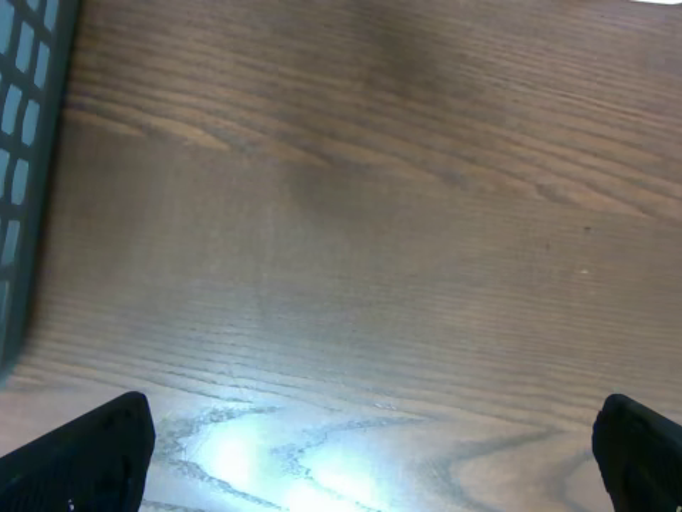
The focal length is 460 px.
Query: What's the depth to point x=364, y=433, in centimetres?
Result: 34.3
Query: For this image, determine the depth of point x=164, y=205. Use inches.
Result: 13.4
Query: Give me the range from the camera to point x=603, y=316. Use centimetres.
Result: 36.0
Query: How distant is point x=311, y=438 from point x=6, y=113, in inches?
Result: 10.8
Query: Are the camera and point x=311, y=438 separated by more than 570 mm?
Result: no
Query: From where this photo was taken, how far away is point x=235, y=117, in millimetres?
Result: 348
